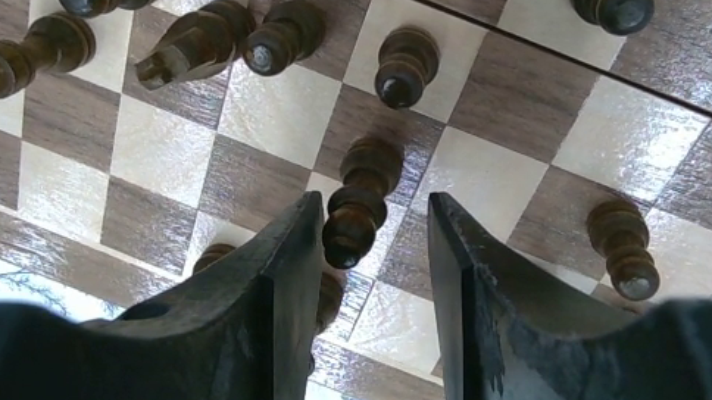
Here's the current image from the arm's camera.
Which direction, right or left, in the camera's frame, would you tell someone to slide the dark brown pawn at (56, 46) so it sits level with the gripper side to side?
1. left
2. right
2.
When packing items in order from the camera's right side to its left side, would the gripper be packed after the dark brown pawn?
1. no
2. yes
1.
